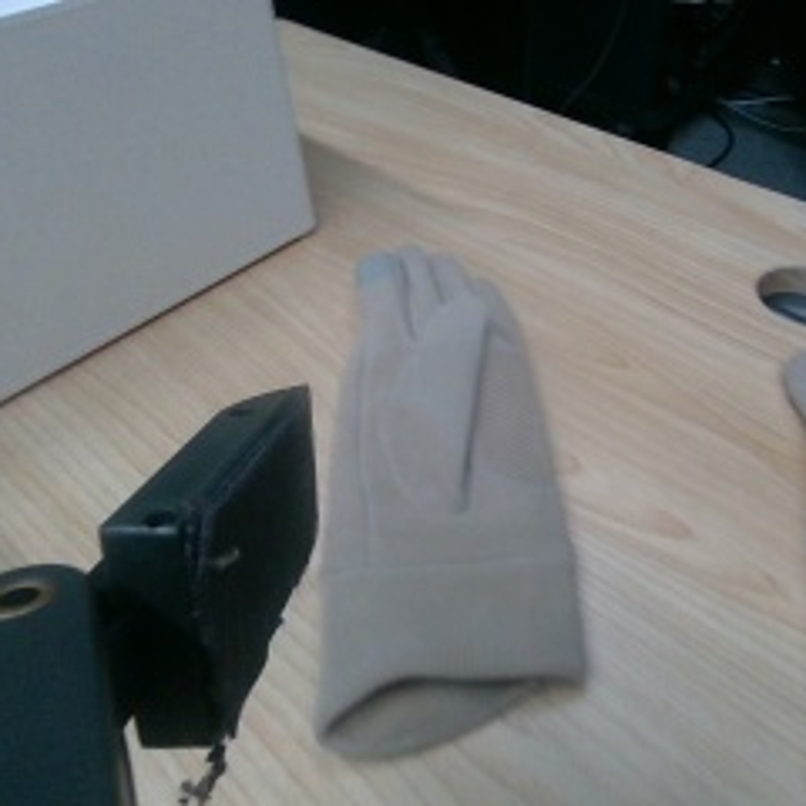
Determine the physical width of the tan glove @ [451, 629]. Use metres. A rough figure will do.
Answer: 0.09
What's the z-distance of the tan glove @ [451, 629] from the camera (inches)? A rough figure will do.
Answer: 9
